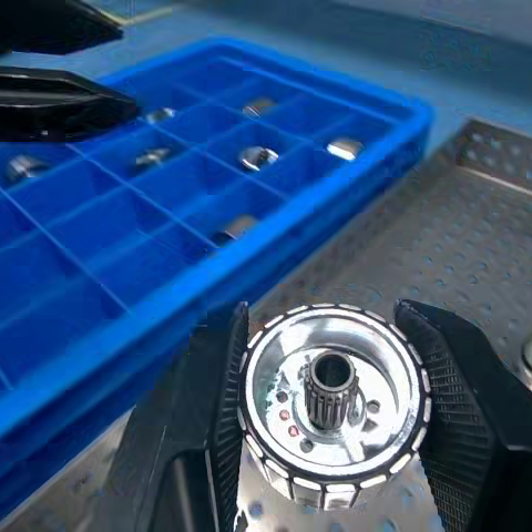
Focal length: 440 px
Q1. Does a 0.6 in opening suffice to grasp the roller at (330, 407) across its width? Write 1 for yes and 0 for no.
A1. 0

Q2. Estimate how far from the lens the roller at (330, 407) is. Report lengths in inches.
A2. 3.1 in

